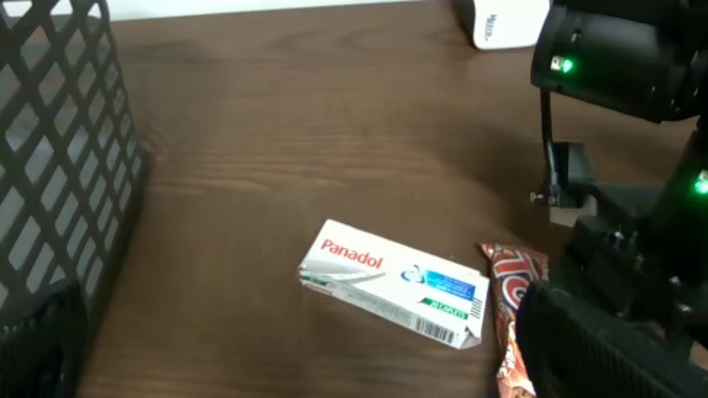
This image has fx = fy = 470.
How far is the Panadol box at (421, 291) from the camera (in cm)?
32.2
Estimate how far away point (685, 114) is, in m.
0.20
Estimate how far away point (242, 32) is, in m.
0.65
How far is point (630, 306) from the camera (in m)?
0.20
